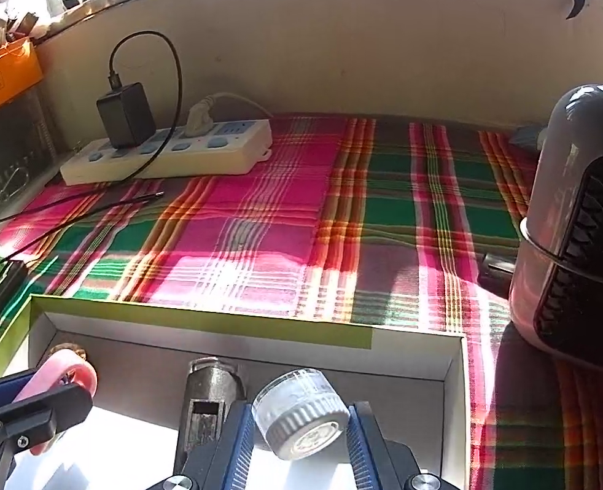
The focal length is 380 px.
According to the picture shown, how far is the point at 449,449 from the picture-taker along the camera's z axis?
12.3 cm

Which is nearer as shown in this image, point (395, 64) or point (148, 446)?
point (148, 446)

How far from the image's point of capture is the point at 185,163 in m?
0.342

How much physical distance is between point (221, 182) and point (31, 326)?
7.77 inches

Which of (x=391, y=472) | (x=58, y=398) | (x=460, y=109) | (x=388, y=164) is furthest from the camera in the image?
(x=460, y=109)

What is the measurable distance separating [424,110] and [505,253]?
0.235m

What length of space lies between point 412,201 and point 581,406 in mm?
185

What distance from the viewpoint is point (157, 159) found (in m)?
0.349

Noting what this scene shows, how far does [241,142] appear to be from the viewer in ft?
1.087

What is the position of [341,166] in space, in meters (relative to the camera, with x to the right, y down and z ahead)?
(0.035, -0.070, 0.329)

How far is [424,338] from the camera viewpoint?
0.464ft

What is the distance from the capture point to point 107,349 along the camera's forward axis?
193mm

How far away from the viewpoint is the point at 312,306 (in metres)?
0.205

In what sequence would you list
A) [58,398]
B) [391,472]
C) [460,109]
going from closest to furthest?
[391,472]
[58,398]
[460,109]

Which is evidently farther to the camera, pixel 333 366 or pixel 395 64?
pixel 395 64

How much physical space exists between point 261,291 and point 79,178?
0.318 metres

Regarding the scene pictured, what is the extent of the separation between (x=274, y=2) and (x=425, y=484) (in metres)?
0.439

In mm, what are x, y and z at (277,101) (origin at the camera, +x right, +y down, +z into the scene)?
(-28, -175, 434)

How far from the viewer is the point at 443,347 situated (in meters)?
0.142

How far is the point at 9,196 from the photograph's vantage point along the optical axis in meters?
0.420

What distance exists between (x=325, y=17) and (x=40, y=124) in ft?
1.414

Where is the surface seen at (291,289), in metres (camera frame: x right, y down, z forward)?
(-0.006, 0.026, 0.217)

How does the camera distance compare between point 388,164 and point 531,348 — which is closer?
point 531,348
